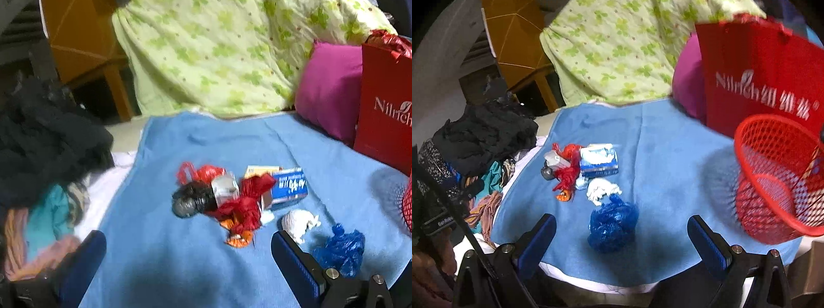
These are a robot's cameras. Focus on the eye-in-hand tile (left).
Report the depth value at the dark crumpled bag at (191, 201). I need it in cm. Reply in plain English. From the lens, the dark crumpled bag at (191, 201) is about 39 centimetres away.
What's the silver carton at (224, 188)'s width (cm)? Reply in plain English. The physical width of the silver carton at (224, 188) comes out to 4 centimetres.
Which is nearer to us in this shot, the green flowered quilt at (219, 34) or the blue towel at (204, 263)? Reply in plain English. From the camera's viewpoint, the closer of the green flowered quilt at (219, 34) and the blue towel at (204, 263) is the blue towel.
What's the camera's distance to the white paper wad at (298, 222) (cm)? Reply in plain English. From where the picture was taken, the white paper wad at (298, 222) is about 28 centimetres away.
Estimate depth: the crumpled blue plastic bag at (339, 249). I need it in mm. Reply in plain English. In this image, the depth of the crumpled blue plastic bag at (339, 249) is roughly 197 millimetres.
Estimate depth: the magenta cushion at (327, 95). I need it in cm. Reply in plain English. In camera coordinates, the magenta cushion at (327, 95) has a depth of 47 centimetres.
